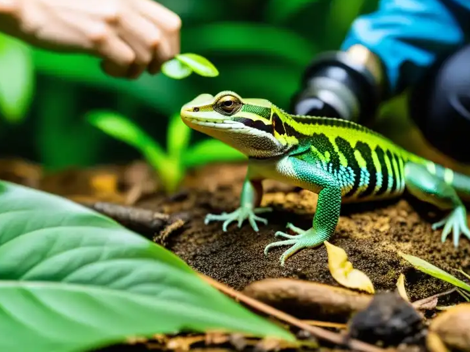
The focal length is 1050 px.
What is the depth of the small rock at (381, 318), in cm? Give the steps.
Edges: (349, 321), (422, 321)
Actual size ≈ 4.5 cm
Size in the image = 422 - 349 = 73 px
Distance = focal length · actual size / size in the image = 1050 · 4.5 / 73 = 64.7 cm
